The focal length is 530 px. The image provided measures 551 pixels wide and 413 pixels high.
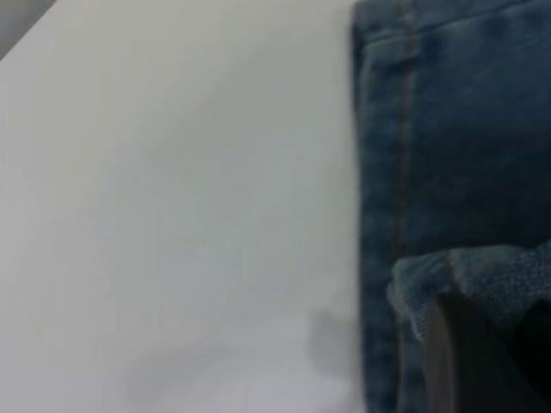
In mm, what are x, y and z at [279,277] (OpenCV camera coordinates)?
(-1, 24, 198)

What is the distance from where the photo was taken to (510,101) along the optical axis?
0.177m

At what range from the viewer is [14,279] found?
251mm

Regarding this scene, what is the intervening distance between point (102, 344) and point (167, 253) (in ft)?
0.165

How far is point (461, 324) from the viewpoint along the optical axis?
0.109m

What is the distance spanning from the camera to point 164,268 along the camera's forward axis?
0.220 m

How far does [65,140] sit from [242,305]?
0.119 m

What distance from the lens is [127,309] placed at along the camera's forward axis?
22.5 cm

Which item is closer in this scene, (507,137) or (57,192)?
(507,137)

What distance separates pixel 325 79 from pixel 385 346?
0.327 ft

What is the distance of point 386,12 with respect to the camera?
19.4 centimetres

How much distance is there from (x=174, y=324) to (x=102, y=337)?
0.122 feet

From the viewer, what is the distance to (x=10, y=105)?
0.874 ft

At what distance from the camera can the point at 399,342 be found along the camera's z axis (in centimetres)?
17.8

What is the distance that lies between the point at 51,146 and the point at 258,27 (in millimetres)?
115

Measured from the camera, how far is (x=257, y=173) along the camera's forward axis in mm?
205

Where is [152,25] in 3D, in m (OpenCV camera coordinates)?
(-0.057, -0.084, 0.237)

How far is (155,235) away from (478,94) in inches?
5.38

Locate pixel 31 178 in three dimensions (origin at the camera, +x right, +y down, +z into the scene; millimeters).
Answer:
(-119, -16, 254)
